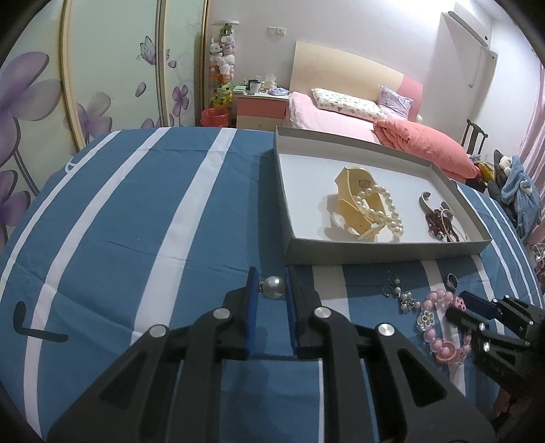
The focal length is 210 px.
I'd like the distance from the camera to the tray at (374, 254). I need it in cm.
15.9 centimeters
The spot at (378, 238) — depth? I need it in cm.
19.7 centimeters
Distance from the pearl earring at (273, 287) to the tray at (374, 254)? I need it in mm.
95 millimeters
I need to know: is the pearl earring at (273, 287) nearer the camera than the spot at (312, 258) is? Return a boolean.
True
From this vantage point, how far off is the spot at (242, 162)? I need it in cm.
26.3 centimeters
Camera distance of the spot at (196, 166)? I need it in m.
0.248 meters
